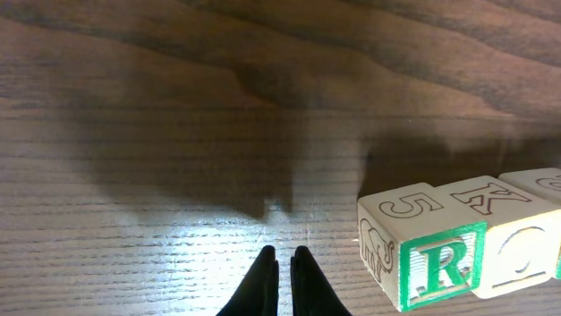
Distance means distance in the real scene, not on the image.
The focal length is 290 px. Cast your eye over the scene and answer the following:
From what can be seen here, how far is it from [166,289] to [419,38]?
5.09 inches

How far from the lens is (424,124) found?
0.356 ft

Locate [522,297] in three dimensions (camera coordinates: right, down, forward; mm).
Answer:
(127, 74, 151)

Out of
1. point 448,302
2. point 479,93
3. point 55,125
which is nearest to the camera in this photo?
point 55,125

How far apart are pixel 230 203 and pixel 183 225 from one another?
0.72 inches

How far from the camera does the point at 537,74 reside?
0.363ft

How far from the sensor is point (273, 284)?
84 mm

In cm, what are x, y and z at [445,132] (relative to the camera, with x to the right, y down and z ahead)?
(6.3, -1.0, 11.1)

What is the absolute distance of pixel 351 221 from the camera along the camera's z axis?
0.381 feet

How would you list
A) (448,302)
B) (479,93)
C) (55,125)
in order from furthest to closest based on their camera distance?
1. (448,302)
2. (479,93)
3. (55,125)

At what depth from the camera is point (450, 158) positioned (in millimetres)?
115

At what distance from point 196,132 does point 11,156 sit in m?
0.055

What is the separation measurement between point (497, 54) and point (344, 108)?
6.1 centimetres

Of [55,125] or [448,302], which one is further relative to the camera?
[448,302]

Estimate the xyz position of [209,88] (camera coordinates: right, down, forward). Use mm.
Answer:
(-22, -22, 91)

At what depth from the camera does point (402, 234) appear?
88mm

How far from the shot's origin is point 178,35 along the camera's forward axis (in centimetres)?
8.5

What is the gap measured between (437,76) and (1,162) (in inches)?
5.69

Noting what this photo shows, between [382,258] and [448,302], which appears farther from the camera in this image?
[448,302]

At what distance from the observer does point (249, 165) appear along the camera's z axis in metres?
0.101

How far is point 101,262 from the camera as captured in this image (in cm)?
10.3

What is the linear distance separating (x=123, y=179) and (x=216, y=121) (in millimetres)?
36

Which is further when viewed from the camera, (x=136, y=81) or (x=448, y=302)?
(x=448, y=302)
